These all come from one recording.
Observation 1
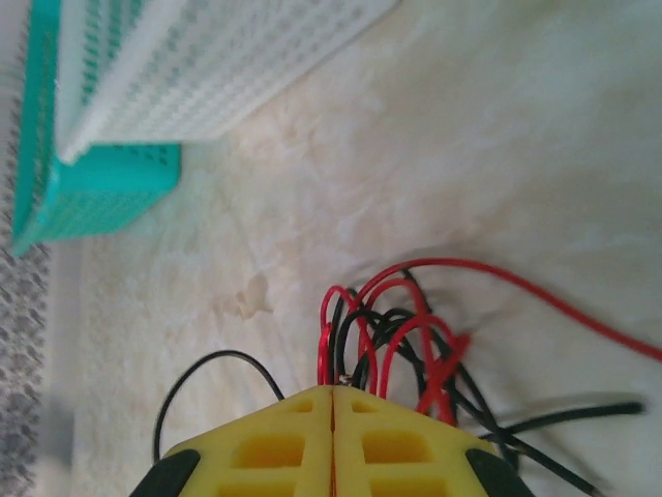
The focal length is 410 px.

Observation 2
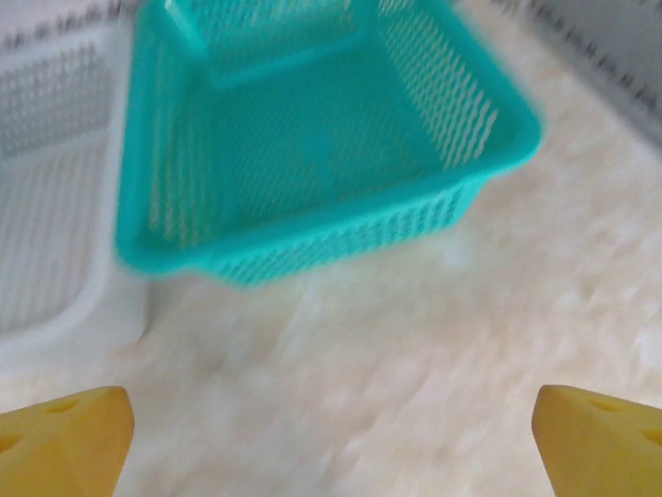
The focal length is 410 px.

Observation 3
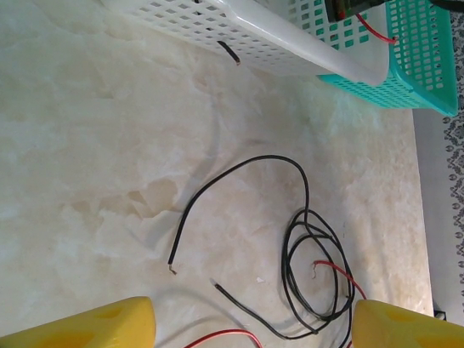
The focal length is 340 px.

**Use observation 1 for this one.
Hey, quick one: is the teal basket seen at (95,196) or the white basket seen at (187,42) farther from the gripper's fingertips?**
teal basket

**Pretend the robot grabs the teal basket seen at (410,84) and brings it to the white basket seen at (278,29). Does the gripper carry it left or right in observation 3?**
left

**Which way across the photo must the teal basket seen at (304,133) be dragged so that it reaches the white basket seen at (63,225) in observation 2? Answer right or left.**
left

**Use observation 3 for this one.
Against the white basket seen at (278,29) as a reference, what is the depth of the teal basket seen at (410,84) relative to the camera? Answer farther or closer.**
farther

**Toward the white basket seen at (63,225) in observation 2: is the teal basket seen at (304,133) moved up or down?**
down

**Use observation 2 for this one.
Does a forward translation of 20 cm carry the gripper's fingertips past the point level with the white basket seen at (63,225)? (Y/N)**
N

